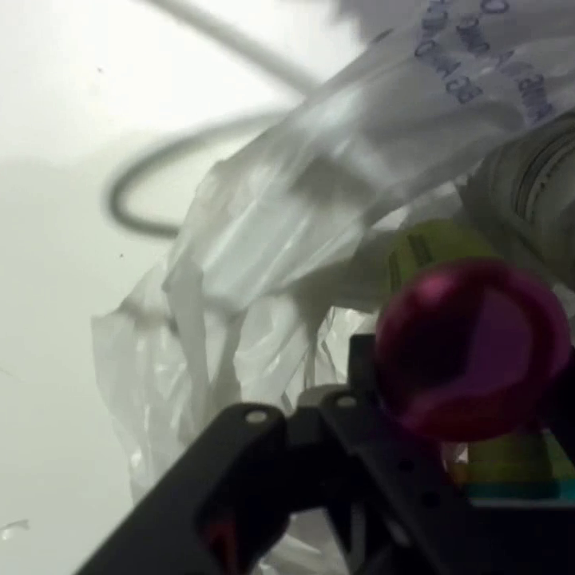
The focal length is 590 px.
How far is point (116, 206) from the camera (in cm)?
21.3
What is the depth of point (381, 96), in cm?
13.9
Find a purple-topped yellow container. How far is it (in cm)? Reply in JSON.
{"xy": [471, 350], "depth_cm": 14.6}
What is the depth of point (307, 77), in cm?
19.8
